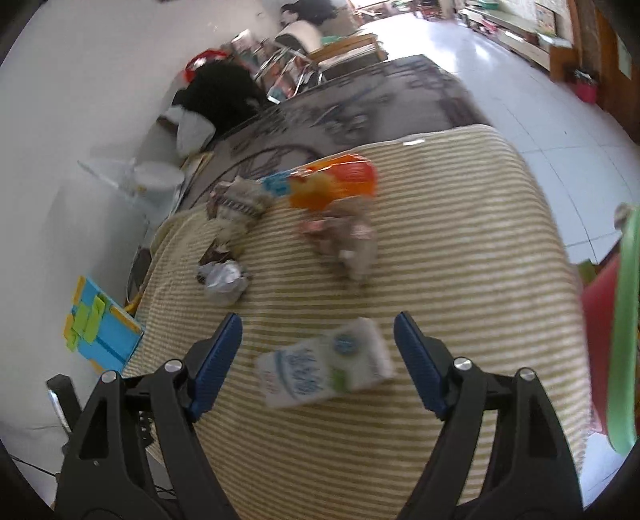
Prompt: What depth would a depth sensor at the camera report for the spot at pixel (131, 295)? I need it in cm.
Response: 51.8

Prompt: Need depth of the spot at pixel (229, 263) from the camera. I need it in cm.
Response: 28.8

Prompt: what is distance of the spot at pixel (307, 48) to the camera
I need it in cm.
Response: 148.1

Prompt: Depth reading at the spot at pixel (498, 83)? I need it in cm.
Response: 121.3

Prompt: Let me know whether the spot at pixel (387, 136) is farther from the camera than 20 cm. (Y/N)
Response: Y.

Prompt: is the spot at pixel (511, 348) closer than 23 cm to the camera
(Y/N)
Response: Y.

